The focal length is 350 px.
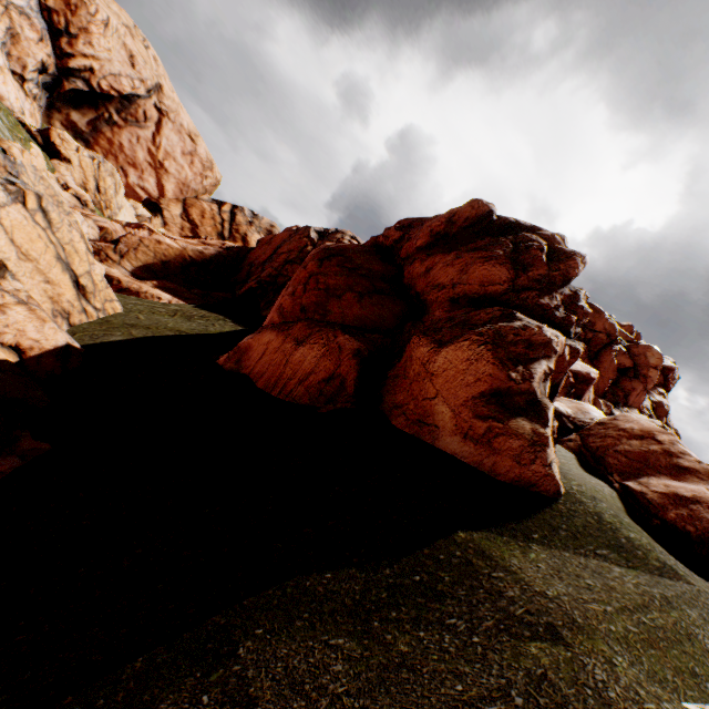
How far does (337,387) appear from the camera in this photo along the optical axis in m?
10.5

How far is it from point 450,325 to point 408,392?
7.26ft

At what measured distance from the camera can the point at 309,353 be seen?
11.0 meters

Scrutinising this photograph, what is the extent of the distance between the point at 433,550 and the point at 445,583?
0.57 meters

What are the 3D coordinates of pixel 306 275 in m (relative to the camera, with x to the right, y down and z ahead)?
(-1.76, -2.89, 12.94)

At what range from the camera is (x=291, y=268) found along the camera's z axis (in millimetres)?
30750

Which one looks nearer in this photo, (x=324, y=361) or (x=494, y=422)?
(x=494, y=422)

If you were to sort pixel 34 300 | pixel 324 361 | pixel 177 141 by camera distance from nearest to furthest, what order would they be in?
1. pixel 324 361
2. pixel 34 300
3. pixel 177 141

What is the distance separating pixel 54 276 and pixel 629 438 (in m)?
22.0

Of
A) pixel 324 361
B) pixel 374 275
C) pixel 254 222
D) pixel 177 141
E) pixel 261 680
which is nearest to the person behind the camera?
pixel 261 680

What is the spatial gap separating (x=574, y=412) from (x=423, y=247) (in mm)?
6774

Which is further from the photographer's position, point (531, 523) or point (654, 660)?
point (531, 523)

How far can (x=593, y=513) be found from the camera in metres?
5.18

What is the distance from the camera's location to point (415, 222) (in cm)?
1334

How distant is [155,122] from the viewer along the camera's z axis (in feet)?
162

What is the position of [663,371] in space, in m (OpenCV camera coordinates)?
(56.46, 3.14, 64.88)

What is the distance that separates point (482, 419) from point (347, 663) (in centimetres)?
452

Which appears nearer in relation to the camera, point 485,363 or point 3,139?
point 485,363

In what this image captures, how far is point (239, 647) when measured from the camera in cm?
355

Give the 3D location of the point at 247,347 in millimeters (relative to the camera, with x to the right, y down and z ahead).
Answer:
(-3913, -264, 12977)

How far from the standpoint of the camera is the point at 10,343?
12.4 metres

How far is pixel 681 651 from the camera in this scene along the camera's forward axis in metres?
3.32

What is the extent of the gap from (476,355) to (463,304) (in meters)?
3.12
